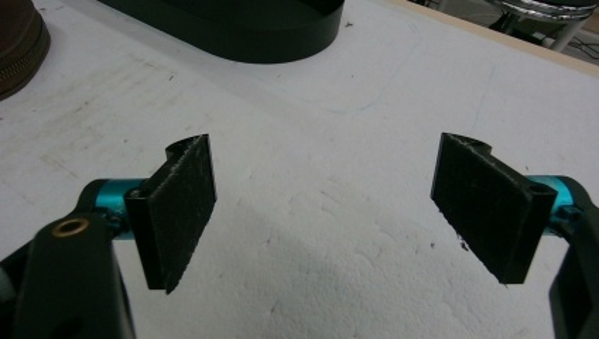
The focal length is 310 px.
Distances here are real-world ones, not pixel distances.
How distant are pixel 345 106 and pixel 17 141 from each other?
0.208 meters

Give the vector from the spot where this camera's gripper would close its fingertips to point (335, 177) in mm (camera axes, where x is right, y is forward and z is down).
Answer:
(13, 72, -2)

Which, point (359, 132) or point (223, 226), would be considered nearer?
point (223, 226)

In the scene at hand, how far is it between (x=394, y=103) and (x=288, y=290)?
0.522 feet

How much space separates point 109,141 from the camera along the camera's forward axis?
0.187m

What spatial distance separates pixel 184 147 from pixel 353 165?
118mm

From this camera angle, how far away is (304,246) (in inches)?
6.14

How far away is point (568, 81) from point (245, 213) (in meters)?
0.309

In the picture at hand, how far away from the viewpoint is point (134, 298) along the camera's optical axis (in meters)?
0.134

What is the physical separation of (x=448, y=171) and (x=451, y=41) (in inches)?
10.05

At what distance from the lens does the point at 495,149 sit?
21.1 cm

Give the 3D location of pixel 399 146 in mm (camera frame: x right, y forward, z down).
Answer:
(67, 205, -15)

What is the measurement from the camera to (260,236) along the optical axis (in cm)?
15.7

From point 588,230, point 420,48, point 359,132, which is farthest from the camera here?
point 420,48

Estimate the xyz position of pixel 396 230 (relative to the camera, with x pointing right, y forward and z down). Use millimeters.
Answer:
(52, 165, 33)

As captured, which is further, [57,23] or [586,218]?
[57,23]

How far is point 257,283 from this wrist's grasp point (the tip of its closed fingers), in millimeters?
62

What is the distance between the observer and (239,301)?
137 mm

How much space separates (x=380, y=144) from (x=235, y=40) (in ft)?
0.447

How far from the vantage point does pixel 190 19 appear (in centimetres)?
23.8

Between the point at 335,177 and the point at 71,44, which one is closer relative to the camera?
the point at 335,177

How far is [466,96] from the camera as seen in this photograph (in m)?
0.246

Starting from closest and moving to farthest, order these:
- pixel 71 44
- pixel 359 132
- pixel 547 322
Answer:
pixel 547 322
pixel 359 132
pixel 71 44

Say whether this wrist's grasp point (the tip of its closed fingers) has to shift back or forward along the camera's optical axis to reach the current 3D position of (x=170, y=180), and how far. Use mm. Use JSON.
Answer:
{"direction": "back", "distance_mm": 33}

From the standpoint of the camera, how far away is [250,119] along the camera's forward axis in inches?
8.25

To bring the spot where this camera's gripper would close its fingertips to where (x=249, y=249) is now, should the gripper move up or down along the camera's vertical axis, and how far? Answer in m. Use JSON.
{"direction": "down", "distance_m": 0.033}

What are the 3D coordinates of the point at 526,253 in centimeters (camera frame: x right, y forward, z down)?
(5.7, 7.6, 2.1)
